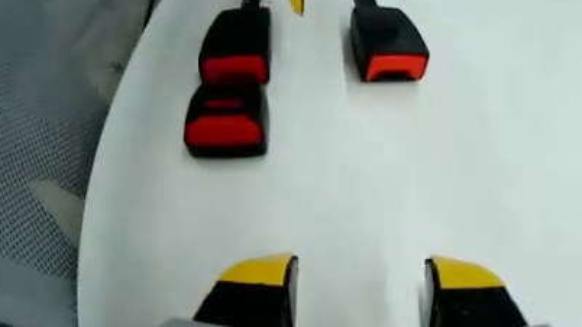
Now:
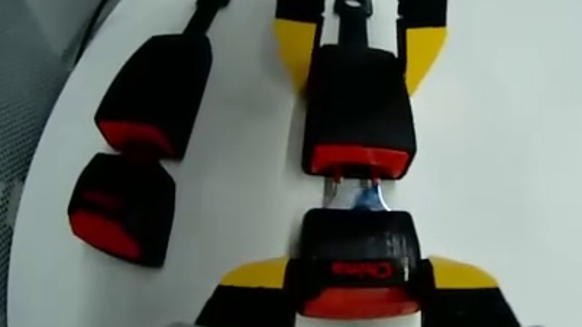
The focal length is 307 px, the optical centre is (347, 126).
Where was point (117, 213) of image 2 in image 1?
[240, 109]
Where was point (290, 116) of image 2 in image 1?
[341, 51]
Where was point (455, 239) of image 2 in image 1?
[464, 119]
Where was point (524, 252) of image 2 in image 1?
[514, 129]
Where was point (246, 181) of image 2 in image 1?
[319, 94]
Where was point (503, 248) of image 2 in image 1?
[498, 125]
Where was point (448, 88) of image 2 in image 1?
[437, 34]
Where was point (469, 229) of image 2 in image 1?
[472, 113]
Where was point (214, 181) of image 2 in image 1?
[295, 97]
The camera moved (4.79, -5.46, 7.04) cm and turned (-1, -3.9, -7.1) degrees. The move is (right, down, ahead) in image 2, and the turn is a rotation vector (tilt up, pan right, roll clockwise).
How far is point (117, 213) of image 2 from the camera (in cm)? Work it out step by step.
In image 1: (240, 109)
Lens distortion: too large to triangulate
Depth by eye ≈ 9.7 cm
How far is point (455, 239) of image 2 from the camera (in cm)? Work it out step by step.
In image 1: (464, 119)
Lens distortion: too large to triangulate
Depth by eye ≈ 14.2 cm
